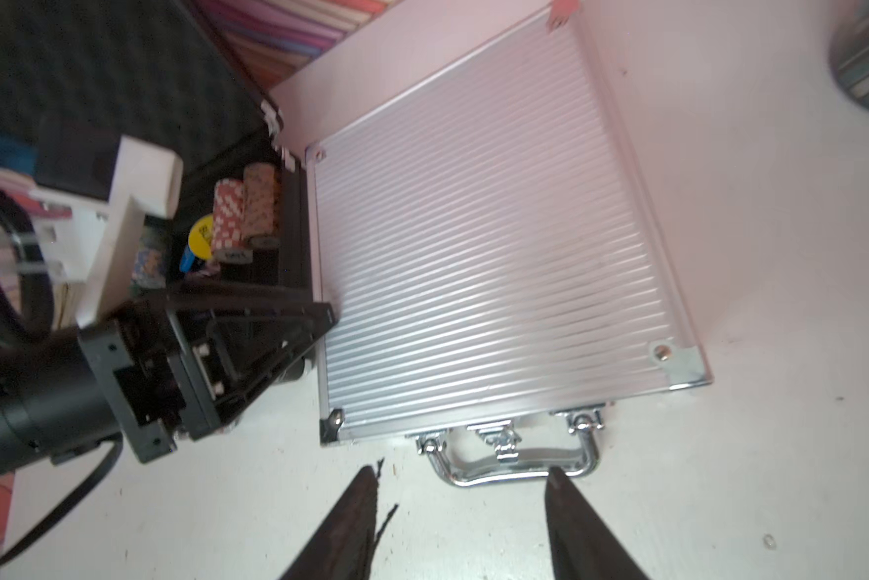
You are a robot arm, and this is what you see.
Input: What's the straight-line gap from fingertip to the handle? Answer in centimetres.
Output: 14.5cm
